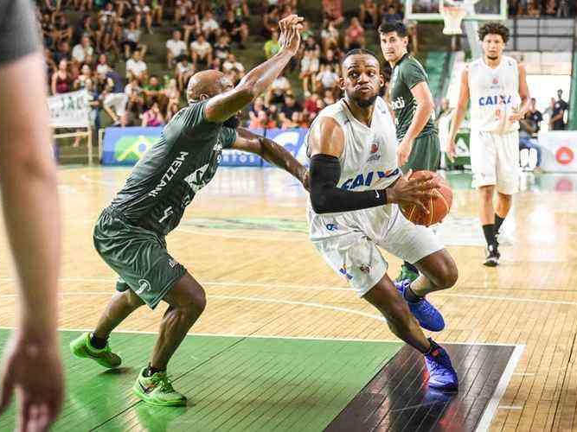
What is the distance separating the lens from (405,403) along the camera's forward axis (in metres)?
5.06

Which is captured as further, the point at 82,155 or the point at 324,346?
the point at 82,155

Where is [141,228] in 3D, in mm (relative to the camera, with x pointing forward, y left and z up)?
(5243, 764, -65)

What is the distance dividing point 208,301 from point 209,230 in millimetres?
4265

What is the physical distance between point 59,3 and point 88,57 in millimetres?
3394

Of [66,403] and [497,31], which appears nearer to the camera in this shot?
[66,403]

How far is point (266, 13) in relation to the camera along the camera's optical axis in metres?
28.5

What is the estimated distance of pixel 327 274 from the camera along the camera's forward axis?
356 inches

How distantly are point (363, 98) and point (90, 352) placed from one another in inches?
81.4

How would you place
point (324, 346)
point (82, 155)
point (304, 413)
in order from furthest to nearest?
1. point (82, 155)
2. point (324, 346)
3. point (304, 413)

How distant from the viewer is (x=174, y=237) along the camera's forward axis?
11369 mm

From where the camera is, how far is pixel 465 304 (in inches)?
298

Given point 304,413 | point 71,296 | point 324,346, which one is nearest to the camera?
point 304,413

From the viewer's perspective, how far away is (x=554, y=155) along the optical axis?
2040 cm

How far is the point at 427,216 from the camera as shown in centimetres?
527

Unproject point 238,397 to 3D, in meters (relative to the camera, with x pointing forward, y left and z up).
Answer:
(5.19, 0.26, -0.94)

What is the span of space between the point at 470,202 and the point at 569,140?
6.58 metres

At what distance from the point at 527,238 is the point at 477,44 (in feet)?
33.0

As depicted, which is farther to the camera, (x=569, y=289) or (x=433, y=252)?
(x=569, y=289)

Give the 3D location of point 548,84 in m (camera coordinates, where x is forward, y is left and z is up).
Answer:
(27.61, -7.08, 3.60)

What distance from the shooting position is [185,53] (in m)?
26.9

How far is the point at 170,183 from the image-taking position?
523 cm

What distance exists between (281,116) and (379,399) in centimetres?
1797
